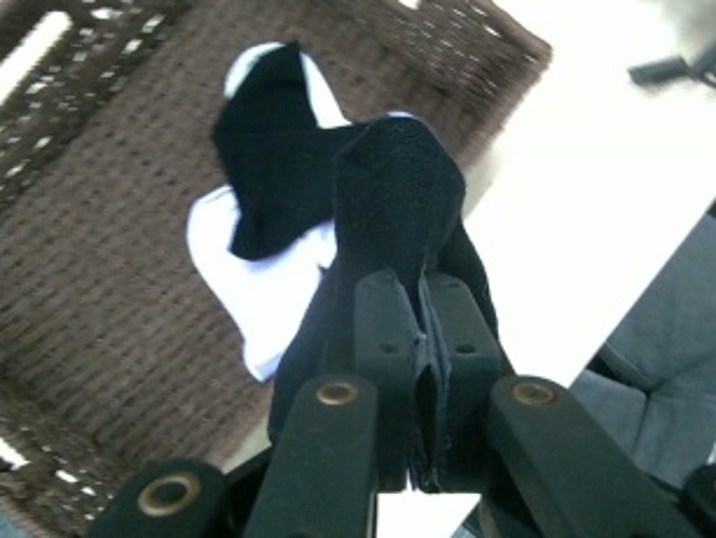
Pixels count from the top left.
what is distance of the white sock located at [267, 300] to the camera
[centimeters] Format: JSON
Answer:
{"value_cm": 37.9}
